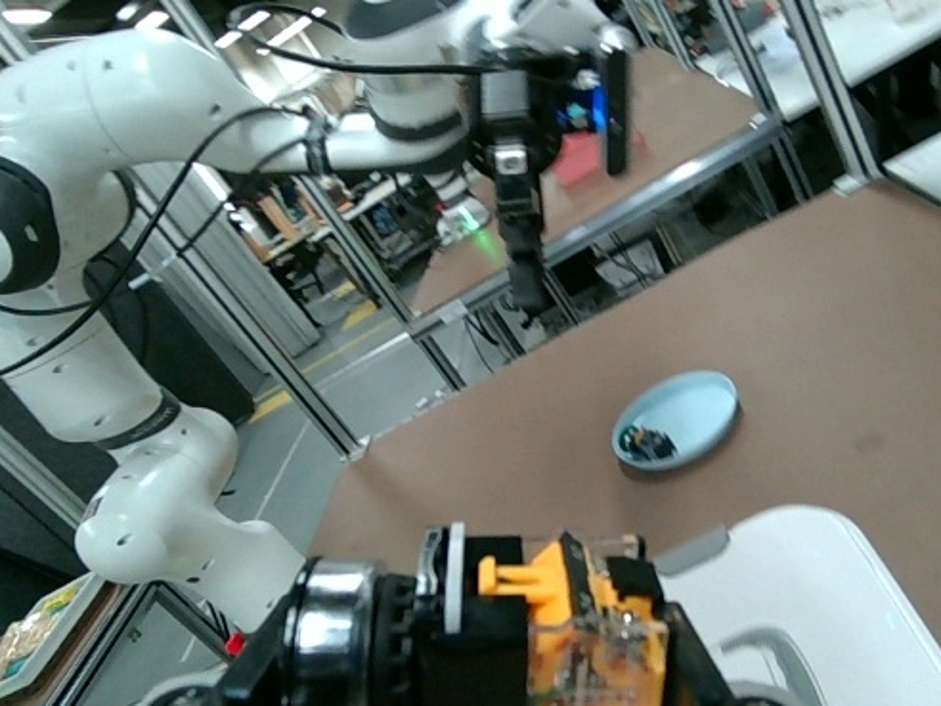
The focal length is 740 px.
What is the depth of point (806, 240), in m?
1.267
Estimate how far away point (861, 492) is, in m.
0.754
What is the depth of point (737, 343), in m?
1.116
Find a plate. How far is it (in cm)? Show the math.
Location: (693, 406)
Opposite edges: (616, 456), (734, 388)
Apparent span = sqrt((734 - 616)**2 + (456 - 388)**2) = 136 px
True span ~ 18.5 cm
Distance from the camera = focal length * true span / apparent span = 740 * 18.5 / 136 = 100.7 cm
